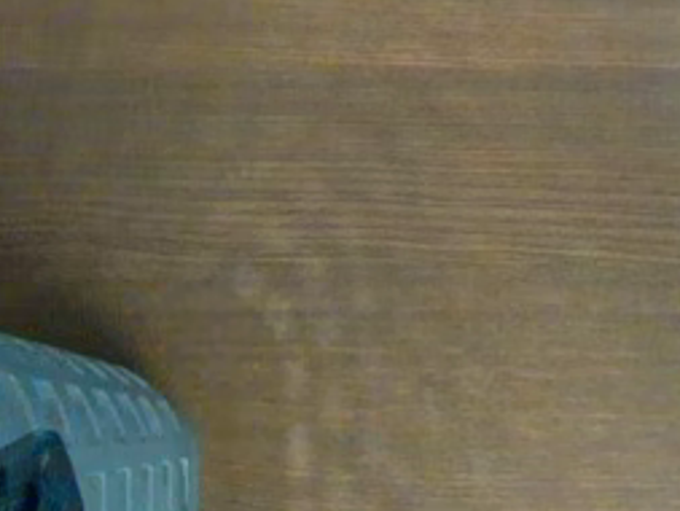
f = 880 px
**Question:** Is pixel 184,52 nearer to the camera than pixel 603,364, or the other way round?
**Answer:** pixel 603,364

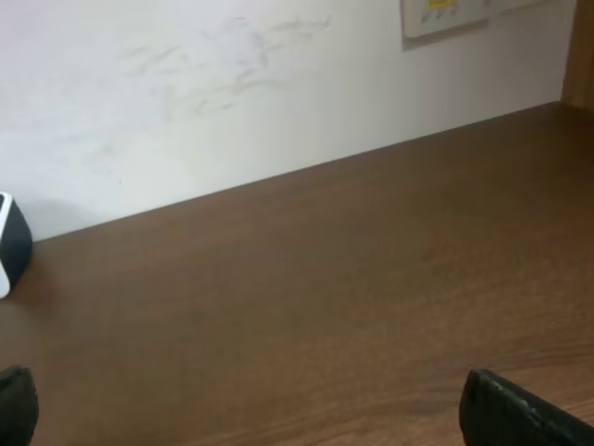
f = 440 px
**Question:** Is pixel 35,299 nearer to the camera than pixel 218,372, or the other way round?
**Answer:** pixel 218,372

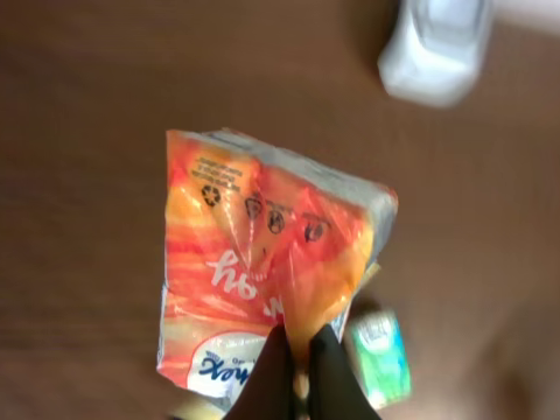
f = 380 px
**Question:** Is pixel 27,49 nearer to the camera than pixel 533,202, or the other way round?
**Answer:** pixel 27,49

